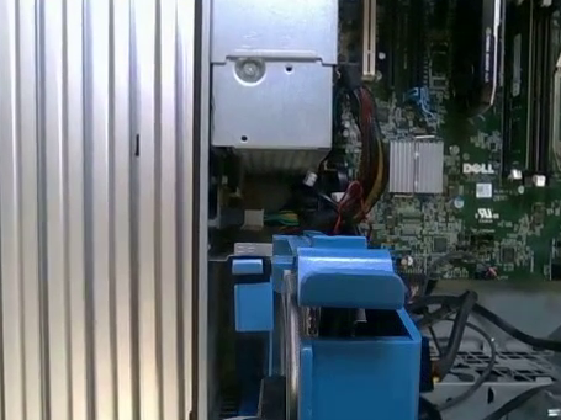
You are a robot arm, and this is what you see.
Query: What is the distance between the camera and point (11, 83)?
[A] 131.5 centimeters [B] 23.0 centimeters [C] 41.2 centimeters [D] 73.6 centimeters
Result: C
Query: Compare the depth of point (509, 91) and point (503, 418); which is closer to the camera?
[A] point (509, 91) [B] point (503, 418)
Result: B
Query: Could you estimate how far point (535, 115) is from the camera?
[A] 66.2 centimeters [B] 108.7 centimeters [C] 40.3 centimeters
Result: C
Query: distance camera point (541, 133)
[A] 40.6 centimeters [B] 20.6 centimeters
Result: A
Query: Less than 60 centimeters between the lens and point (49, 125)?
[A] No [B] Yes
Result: B
